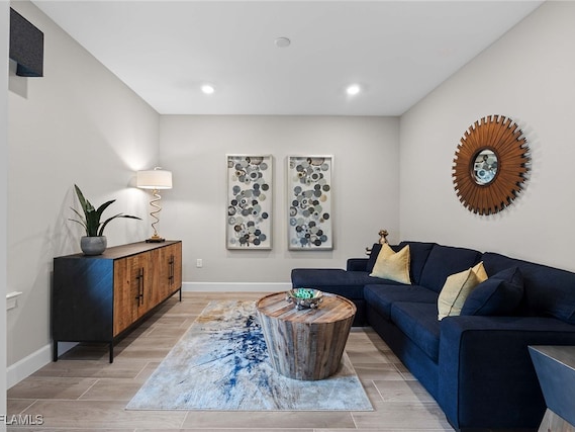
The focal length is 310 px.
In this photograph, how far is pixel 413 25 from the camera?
7.97 feet

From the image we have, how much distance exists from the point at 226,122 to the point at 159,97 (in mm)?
994

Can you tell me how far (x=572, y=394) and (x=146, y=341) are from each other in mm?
3030

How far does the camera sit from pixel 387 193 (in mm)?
4688

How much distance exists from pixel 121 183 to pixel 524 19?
4.11 meters

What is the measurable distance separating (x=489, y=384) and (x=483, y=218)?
1.64 metres

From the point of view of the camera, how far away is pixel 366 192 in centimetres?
468

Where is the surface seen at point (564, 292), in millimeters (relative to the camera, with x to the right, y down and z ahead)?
(1572, 436, 1710)

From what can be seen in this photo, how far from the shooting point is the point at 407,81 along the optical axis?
3437 mm

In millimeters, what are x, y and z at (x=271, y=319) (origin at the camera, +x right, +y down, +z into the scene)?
(-110, 715, 2157)

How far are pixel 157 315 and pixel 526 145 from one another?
13.0 feet

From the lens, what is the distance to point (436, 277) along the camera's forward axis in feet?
9.68

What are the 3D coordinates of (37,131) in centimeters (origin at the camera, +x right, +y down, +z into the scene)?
(-188, -64, 240)

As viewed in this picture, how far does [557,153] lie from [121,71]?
3942mm

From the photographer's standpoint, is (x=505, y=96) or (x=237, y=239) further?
(x=237, y=239)

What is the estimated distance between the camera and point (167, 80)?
3514mm

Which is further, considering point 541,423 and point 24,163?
point 24,163

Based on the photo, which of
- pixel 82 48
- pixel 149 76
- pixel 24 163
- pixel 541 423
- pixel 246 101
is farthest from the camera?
pixel 246 101

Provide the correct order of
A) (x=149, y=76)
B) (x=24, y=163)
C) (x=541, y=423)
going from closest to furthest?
(x=541, y=423) → (x=24, y=163) → (x=149, y=76)

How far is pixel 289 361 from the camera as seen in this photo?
2.17m

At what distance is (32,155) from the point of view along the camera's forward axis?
7.70ft

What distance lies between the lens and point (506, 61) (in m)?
2.48

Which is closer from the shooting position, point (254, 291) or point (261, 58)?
point (261, 58)
